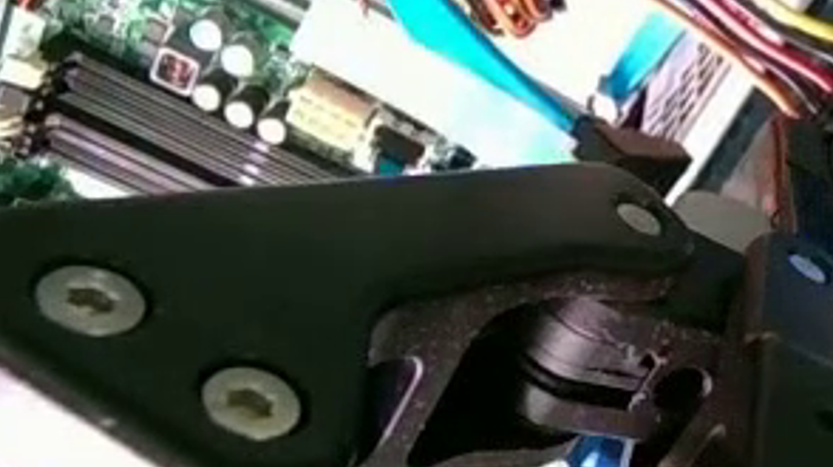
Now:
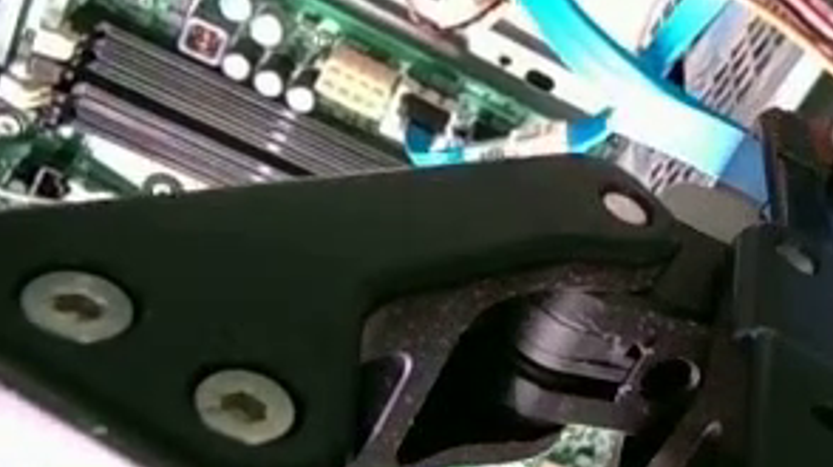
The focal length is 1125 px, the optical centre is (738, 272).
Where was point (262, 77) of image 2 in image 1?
[233, 108]
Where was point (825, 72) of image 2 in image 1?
[754, 87]
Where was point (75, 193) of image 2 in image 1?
hidden
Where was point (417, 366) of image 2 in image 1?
on the gripper
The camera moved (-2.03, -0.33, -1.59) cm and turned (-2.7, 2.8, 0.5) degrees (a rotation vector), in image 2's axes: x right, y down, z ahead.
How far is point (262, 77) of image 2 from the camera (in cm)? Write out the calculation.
Match in image 1: (233, 108)
Lens distortion: small
With the camera's turn undone = (233, 108) rotated by (2.7, -2.8, -0.5) degrees = (159, 54)
Parallax in x = 159 - 262 = -103 px
Pixels from centre = 159 - 738 = -579 px
Depth = (focal length * move right - pixels from centre * move ahead) / parallax = (1125 * (-2.03) - (-579) * (-1.59)) / (-103) = (-2283.75 - 920.61) / (-103) = -3204.36 / (-103) = 31.1 cm
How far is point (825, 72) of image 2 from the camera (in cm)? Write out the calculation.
Match in image 1: (754, 87)
Lens distortion: small
With the camera's turn undone = (754, 87) rotated by (2.7, -2.8, -0.5) degrees = (697, 32)
Parallax in x = 697 - 825 = -128 px
Pixels from centre = 697 - 738 = -41 px
Depth = (focal length * move right - pixels from centre * move ahead) / parallax = (1125 * (-2.03) - (-41) * (-1.59)) / (-128) = (-2283.75 - 65.19) / (-128) = -2348.94 / (-128) = 18.4 cm
